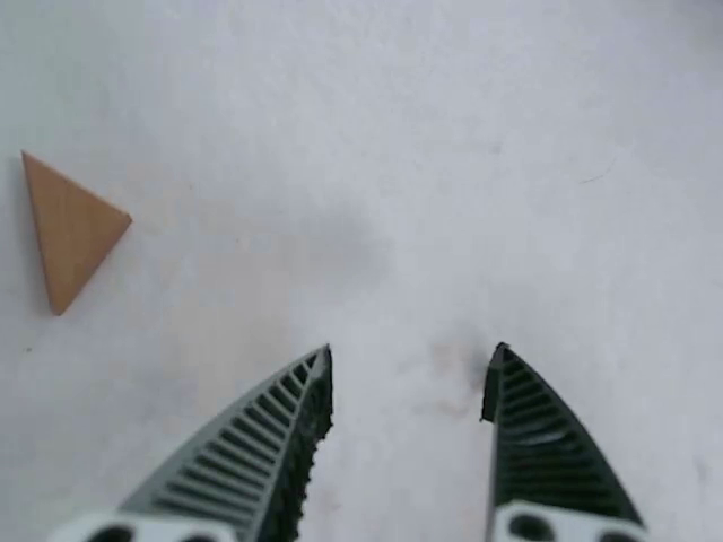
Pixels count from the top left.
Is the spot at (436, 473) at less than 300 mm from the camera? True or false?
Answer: true
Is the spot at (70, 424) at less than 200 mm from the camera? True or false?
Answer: true
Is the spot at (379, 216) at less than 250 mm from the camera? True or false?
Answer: true
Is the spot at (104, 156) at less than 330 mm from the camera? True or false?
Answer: true
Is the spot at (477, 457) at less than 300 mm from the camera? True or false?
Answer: true
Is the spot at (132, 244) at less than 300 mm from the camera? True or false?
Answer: true
